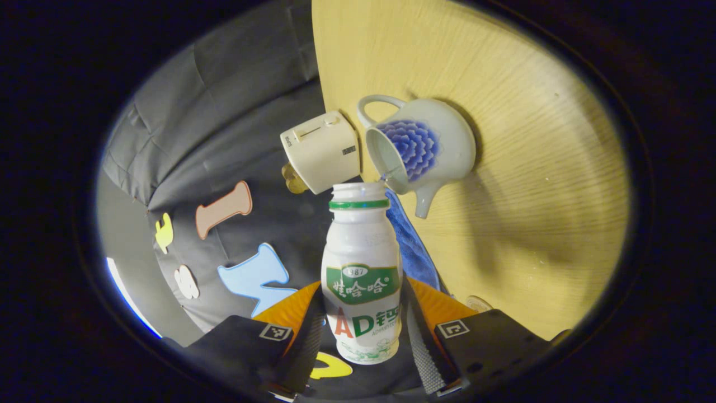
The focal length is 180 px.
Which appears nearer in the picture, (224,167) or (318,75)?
(318,75)

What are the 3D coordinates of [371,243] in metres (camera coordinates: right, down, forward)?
(0.007, 0.026, 0.105)

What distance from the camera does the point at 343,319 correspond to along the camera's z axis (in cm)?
9.9

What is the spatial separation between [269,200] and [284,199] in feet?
0.19

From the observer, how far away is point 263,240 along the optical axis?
53.0cm

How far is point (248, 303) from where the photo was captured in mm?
481

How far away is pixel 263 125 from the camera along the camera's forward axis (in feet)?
1.79

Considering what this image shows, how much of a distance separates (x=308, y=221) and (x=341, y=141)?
0.31 meters

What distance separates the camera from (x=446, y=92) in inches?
4.36

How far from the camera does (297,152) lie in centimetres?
34.1

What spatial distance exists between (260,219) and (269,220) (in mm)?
39

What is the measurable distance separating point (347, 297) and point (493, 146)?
163 mm

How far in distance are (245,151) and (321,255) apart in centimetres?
53.3

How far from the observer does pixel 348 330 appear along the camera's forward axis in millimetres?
99

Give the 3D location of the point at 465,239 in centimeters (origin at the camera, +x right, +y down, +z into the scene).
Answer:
(14.4, 5.3, 20.9)

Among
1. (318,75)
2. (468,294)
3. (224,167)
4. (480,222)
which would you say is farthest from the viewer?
(224,167)

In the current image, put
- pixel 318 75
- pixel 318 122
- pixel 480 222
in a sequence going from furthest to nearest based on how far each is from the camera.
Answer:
pixel 318 75 > pixel 318 122 > pixel 480 222

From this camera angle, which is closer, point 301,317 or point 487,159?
point 301,317

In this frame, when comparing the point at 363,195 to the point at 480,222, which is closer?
the point at 363,195

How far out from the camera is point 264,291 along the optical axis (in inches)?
19.44

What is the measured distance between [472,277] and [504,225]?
5.50 inches

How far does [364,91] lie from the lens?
236 mm

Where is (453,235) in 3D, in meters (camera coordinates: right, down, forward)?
(0.140, 0.052, 0.236)
